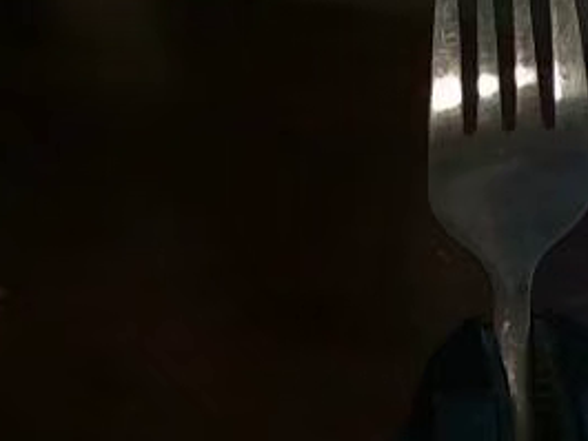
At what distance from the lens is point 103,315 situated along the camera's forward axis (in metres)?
0.28

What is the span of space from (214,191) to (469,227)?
21.7 centimetres

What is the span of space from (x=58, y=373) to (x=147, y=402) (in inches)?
1.11

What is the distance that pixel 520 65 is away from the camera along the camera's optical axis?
0.406 feet

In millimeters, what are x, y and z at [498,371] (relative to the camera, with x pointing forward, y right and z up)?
(88, 20, -15)

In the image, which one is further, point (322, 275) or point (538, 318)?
point (322, 275)

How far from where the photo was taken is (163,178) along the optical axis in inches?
13.08

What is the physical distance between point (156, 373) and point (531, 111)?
16.6 centimetres

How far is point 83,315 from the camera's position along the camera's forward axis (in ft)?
0.91

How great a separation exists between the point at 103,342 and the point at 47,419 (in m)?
0.03

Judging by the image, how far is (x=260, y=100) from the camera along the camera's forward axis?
1.212ft

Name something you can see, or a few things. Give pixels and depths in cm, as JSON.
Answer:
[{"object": "fork", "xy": [509, 103], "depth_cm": 12.1}]

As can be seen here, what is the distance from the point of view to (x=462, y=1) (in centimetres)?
13.3

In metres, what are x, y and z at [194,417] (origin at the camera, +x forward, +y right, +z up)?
(0.246, -0.026, -0.053)

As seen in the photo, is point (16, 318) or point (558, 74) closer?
point (558, 74)

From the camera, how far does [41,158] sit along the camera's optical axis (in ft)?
1.14

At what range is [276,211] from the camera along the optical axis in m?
0.31
